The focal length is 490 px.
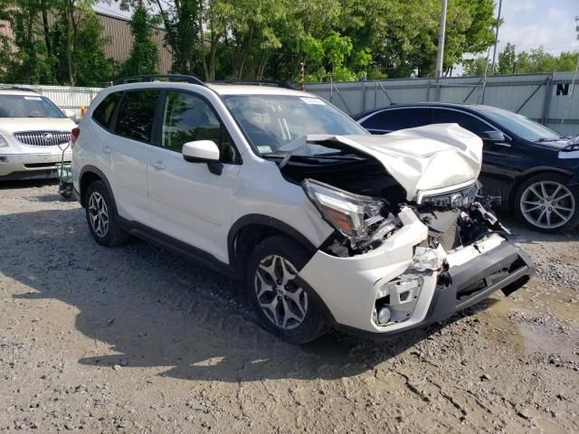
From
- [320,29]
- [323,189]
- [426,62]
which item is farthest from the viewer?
[426,62]

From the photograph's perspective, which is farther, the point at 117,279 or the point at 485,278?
the point at 117,279

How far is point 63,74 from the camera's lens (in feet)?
90.6

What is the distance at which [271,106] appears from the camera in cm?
426

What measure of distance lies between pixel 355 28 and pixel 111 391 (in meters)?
28.7

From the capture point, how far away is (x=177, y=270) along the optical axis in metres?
4.94

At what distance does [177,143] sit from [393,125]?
472 centimetres

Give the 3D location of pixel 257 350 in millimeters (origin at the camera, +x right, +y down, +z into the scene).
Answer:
(-225, 936, 3443)

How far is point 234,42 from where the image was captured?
86.1 ft

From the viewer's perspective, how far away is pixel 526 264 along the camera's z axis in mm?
3730

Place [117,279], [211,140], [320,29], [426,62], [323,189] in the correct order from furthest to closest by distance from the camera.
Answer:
[426,62] > [320,29] > [117,279] > [211,140] > [323,189]

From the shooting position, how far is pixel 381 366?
3.26 meters

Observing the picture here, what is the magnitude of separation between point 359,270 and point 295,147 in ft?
3.13

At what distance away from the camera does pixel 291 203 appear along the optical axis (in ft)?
10.5

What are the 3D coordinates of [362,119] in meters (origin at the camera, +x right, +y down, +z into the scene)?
(1.26, -1.68, 8.48)

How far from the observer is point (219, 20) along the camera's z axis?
869 inches

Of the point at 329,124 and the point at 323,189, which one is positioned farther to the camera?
the point at 329,124

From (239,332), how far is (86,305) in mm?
1446

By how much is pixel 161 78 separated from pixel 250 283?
2408 millimetres

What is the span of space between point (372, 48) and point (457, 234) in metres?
29.3

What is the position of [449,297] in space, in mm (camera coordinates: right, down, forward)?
(1006, 510, 3090)

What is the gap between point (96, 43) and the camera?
93.7 ft

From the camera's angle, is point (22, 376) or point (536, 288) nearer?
point (22, 376)
